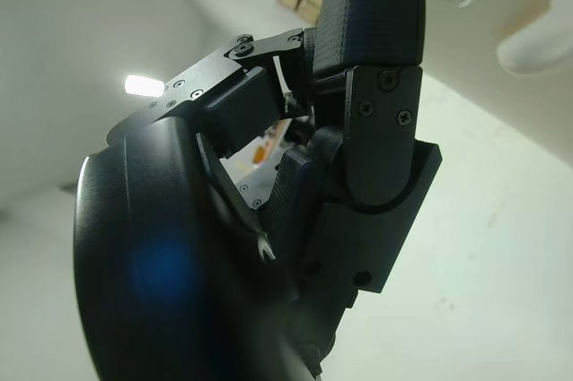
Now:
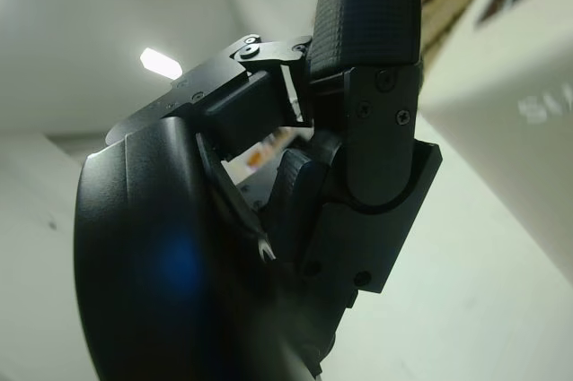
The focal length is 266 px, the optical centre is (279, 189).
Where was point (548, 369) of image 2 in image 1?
[571, 260]
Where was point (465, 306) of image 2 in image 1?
[480, 225]
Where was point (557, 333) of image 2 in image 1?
[572, 223]
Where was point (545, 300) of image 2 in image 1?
[555, 196]
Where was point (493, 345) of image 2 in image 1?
[514, 253]
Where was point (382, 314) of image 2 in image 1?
[405, 258]
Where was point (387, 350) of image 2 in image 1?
[417, 288]
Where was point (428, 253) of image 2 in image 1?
[436, 188]
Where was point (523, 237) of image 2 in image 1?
[521, 143]
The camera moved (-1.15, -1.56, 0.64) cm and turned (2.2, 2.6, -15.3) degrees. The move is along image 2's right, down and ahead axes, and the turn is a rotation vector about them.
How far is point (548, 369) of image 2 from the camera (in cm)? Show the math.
Same point in image 1: (571, 260)
Lens distortion: too large to triangulate
Estimated depth ≈ 14.4 cm
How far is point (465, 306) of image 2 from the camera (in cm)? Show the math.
Same point in image 1: (480, 225)
Lens distortion: small
Without the rotation = (480, 225) rotated by (-2.2, -2.6, 15.3) degrees = (446, 283)
Parallax in y = 283 - 306 = -23 px
Pixels from centre = 283 - 189 = 94 px
Depth = (focal length * move down - pixels from centre * move ahead) / parallax = (266 * (-1.56) - 94 * 0.64) / (-23) = (-414.96 - 60.16) / (-23) = -475.12 / (-23) = 20.7 cm
